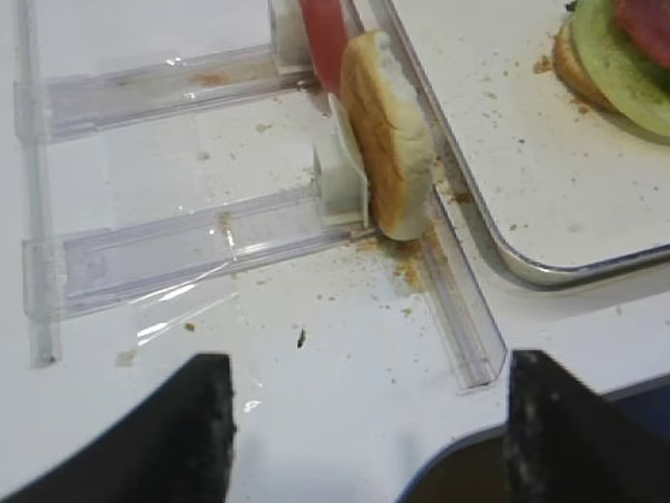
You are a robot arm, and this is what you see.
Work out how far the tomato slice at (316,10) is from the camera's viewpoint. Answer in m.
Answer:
0.314 m.
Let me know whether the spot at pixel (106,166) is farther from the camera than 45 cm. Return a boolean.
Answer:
False
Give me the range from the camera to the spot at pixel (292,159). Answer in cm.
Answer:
34.9 cm.
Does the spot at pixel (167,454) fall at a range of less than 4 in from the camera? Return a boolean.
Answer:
True
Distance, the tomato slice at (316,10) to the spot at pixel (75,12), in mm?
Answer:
173 mm.
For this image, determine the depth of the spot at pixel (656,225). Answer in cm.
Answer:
31.9 cm.
